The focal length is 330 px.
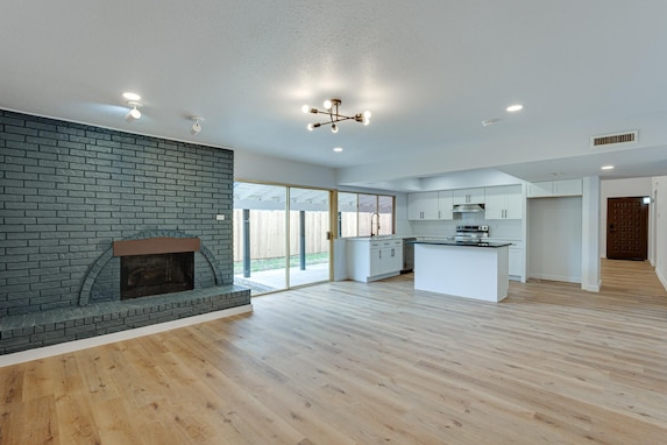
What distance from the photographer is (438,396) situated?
8.10ft

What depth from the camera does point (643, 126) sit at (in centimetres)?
361

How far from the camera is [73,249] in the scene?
375cm

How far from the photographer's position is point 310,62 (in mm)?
2401

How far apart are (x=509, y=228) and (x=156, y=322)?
23.7 ft

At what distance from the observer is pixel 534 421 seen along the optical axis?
2178mm

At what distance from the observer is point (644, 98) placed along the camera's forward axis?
3.14 metres

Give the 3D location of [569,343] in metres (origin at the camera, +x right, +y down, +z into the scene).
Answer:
(2.49, 1.28, 3.56)

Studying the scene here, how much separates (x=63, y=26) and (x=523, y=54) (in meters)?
2.94

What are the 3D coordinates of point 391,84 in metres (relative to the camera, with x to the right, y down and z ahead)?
(0.49, -1.17, 2.82)

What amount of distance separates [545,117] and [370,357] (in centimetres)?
318

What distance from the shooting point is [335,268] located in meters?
7.16

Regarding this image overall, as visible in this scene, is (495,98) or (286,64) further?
(495,98)

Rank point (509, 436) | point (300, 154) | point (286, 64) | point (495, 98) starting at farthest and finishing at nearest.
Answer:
1. point (300, 154)
2. point (495, 98)
3. point (286, 64)
4. point (509, 436)

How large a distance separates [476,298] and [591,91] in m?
3.47

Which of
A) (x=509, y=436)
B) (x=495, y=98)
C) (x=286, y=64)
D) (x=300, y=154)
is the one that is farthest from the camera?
(x=300, y=154)

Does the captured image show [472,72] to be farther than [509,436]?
Yes

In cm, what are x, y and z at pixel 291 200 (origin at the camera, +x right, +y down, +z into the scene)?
(-81, -41, 627)

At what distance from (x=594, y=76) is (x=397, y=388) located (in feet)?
9.52

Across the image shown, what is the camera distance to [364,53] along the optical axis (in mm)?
2278

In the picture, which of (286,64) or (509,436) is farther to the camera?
(286,64)

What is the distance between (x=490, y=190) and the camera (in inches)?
300

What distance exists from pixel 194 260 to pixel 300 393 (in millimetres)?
3018
